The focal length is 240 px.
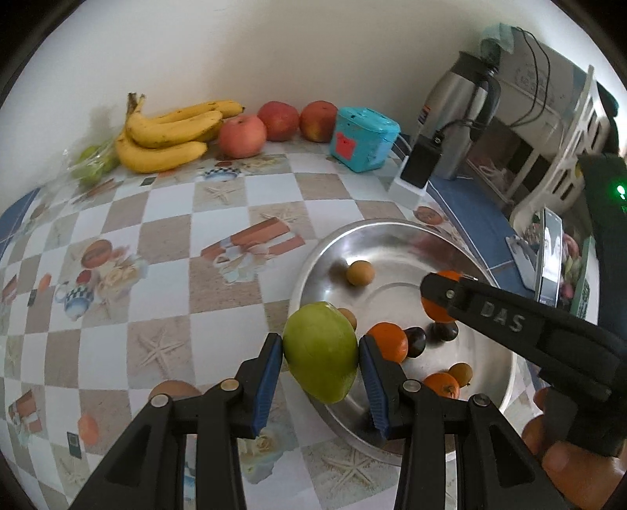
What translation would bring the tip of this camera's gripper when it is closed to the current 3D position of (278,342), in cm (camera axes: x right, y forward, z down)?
(-1.9, -1.7, -0.3)

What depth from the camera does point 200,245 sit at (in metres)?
0.223

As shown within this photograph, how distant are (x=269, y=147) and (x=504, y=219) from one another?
48.0 centimetres

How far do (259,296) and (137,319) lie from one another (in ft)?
0.391

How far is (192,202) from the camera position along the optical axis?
0.251m

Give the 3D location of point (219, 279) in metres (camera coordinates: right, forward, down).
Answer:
(-0.090, 0.208, 0.003)

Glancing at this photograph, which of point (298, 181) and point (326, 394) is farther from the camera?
point (298, 181)

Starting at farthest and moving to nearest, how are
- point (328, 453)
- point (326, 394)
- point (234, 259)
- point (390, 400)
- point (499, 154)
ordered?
point (499, 154) > point (234, 259) > point (328, 453) > point (326, 394) > point (390, 400)

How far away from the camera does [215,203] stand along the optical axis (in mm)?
257

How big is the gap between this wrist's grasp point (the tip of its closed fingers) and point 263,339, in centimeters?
7.3

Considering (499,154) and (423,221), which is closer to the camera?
(423,221)

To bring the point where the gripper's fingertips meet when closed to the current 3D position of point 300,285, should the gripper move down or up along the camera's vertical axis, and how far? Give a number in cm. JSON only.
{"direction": "up", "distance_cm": 2.8}

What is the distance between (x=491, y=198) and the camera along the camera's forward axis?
420 mm

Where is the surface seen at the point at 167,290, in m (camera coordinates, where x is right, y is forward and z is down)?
(-0.139, 0.192, 0.013)

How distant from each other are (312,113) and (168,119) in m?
0.238

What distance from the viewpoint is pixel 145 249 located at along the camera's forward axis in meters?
0.209

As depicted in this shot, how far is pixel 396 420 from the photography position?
0.214ft

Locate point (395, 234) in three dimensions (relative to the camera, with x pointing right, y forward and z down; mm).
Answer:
(83, 245, -45)

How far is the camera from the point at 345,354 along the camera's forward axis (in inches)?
4.32

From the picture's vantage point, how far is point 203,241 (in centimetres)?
22.7

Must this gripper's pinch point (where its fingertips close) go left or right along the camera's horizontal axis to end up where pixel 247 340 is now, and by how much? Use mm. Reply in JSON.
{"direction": "left", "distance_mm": 57}

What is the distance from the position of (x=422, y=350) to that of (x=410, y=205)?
210mm

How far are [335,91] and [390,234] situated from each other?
0.356 m

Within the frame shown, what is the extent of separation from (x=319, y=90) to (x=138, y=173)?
0.363 m

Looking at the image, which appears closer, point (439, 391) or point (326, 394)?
point (326, 394)

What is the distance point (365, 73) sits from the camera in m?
0.356

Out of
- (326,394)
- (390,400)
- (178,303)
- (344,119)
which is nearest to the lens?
(390,400)
